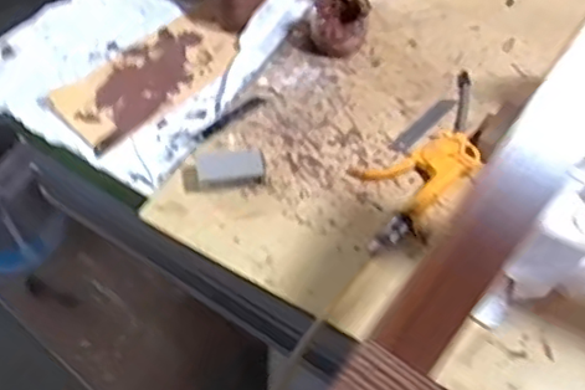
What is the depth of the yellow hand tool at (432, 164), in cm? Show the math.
Edges: (467, 72), (370, 253)
True size across the view: about 21.3 cm
Apparent size = sqrt((467 - 370)^2 + (253 - 72)^2) = 205 px
Focal length: about 720 px
Distance = focal length * true size / apparent size = 720 * 21.3 / 205 = 74.8 cm
